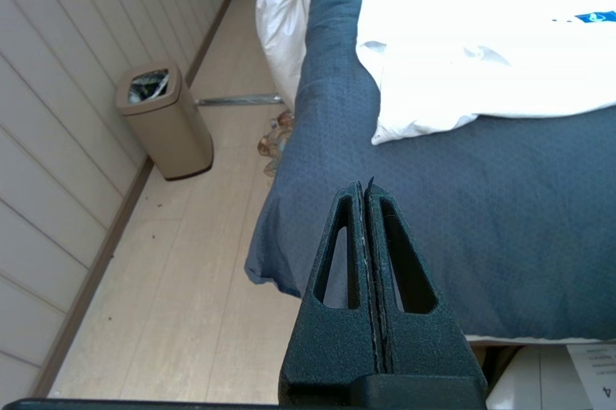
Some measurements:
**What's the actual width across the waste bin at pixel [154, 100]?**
The physical width of the waste bin at pixel [154, 100] comes out to 0.219 m.

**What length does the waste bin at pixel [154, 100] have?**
Measured end to end, the waste bin at pixel [154, 100] is approximately 0.415 m.

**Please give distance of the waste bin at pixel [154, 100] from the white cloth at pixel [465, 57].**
A straight line from the waste bin at pixel [154, 100] to the white cloth at pixel [465, 57] would be 1.054 m long.

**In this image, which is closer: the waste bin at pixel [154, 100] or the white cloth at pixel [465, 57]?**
Measured from the camera, the closer of the waste bin at pixel [154, 100] and the white cloth at pixel [465, 57] is the white cloth.

